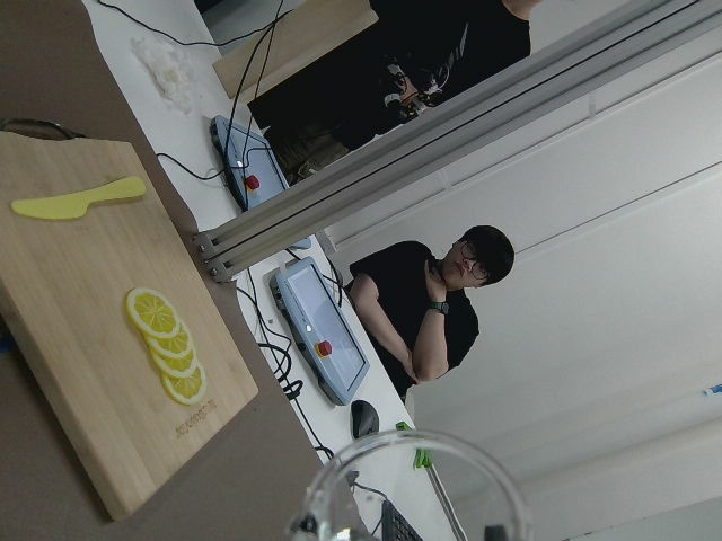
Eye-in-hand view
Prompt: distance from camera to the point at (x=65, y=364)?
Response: 401 mm

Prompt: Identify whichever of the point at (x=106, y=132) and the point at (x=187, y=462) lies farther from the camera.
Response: the point at (x=106, y=132)

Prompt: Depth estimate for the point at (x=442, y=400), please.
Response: 2714 mm

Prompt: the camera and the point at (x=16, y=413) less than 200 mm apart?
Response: no

